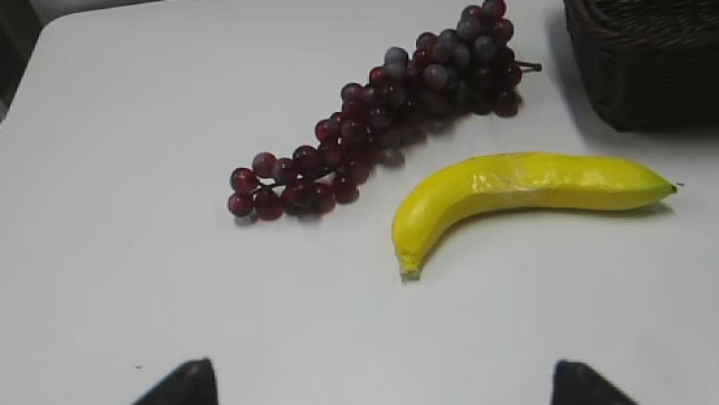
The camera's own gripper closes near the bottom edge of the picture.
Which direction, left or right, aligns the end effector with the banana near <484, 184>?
right

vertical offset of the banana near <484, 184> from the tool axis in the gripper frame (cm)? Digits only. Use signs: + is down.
4.1

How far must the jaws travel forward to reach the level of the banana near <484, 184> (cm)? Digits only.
28.2

